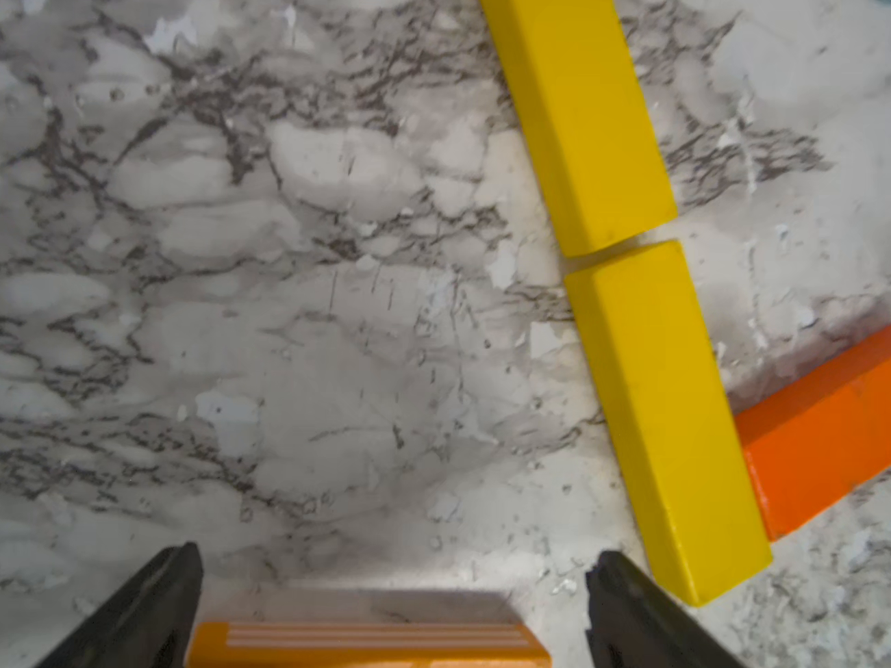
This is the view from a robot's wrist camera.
[request] Which is closer to the gripper's jaws: the orange block at <830, 431>, or the wood block at <648, 345>?
[reply] the wood block
